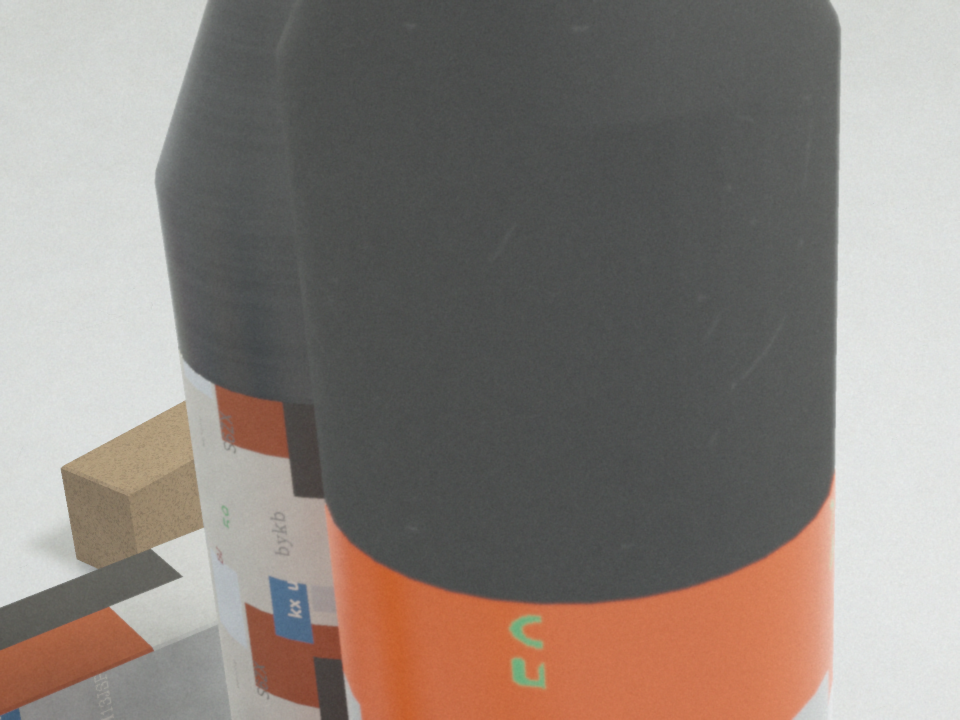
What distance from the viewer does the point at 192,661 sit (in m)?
0.53

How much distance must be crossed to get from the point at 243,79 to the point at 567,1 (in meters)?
0.11

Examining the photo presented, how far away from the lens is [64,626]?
20.90 inches

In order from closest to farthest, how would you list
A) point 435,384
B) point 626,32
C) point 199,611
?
1. point 626,32
2. point 435,384
3. point 199,611

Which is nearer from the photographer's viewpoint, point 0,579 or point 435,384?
point 435,384

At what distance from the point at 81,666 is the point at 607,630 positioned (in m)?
0.23

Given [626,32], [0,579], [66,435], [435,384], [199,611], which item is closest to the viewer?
[626,32]

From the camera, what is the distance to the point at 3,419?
0.73 meters

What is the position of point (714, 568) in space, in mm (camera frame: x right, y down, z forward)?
(36, 32, 318)

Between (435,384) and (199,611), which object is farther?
(199,611)

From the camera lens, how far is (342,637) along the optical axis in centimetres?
35.7

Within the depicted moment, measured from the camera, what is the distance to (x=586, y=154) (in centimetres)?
28.2

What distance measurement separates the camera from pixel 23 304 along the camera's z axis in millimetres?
816

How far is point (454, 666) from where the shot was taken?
0.33 m

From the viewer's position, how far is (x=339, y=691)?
1.384 ft

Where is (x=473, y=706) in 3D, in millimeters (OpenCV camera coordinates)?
(-1, 56, 329)

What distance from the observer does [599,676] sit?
32.1 centimetres

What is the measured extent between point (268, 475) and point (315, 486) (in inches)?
0.40

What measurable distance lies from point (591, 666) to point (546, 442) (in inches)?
1.59

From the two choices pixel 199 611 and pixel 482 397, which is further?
pixel 199 611

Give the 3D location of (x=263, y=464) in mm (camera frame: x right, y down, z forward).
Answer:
(-43, 21, 403)

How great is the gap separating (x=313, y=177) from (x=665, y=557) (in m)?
0.08
